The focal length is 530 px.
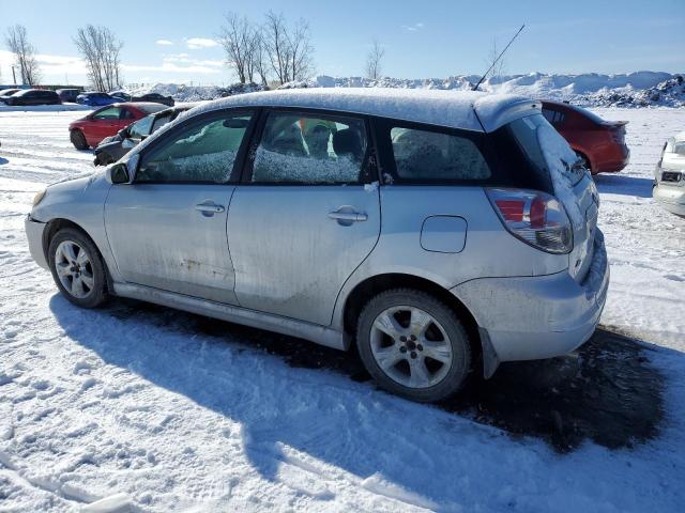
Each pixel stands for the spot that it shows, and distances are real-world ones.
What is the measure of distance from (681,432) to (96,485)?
290 centimetres

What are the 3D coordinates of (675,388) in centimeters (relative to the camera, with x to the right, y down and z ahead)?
(199, 79, 319)

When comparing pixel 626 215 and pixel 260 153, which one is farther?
pixel 626 215

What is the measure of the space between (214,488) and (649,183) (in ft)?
32.3

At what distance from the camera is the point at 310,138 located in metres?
3.24

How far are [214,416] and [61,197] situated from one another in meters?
2.37

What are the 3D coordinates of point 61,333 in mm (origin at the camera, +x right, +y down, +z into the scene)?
(-2010, 555, 3826)

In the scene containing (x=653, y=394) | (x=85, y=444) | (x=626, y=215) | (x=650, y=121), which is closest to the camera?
(x=85, y=444)

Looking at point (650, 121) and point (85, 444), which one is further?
point (650, 121)

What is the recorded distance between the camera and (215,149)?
3584mm

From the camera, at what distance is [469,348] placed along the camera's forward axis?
9.42ft

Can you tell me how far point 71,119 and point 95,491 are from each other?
3179cm

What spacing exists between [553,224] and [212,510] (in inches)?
81.3

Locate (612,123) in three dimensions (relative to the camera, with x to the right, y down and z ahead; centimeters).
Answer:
(483, -238, 956)

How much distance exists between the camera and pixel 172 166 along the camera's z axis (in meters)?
3.72

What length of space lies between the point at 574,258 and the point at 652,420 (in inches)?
39.8

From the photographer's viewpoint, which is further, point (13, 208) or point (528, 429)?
point (13, 208)

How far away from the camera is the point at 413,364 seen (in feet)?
9.96

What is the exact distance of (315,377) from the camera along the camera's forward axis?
331 centimetres

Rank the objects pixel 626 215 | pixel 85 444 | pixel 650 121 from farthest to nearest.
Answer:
pixel 650 121 → pixel 626 215 → pixel 85 444

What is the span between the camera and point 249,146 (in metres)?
3.43

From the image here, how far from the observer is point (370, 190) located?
295 centimetres

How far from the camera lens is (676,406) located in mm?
3014
